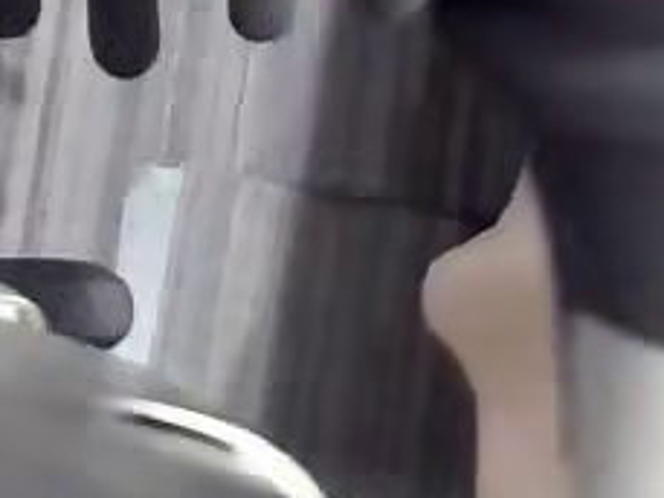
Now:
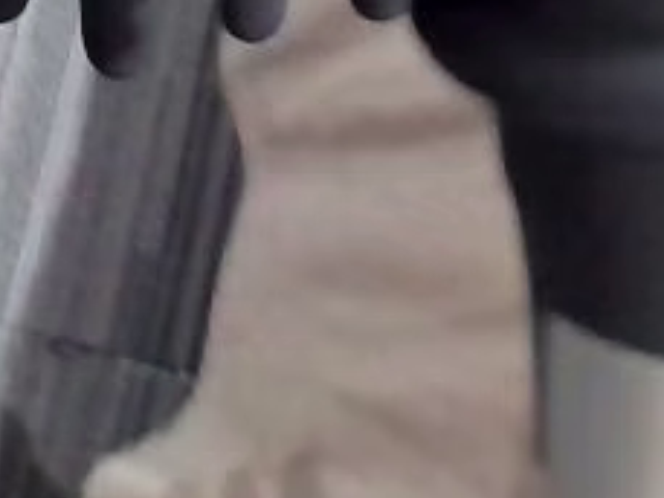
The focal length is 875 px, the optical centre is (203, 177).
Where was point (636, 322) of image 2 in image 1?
on the gripper
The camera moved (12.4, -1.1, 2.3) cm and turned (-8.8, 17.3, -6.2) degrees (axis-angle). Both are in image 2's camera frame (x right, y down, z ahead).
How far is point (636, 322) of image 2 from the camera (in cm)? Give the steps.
Same point in image 1: it moves with the camera, so can't triangulate
Depth ~ 6.1 cm
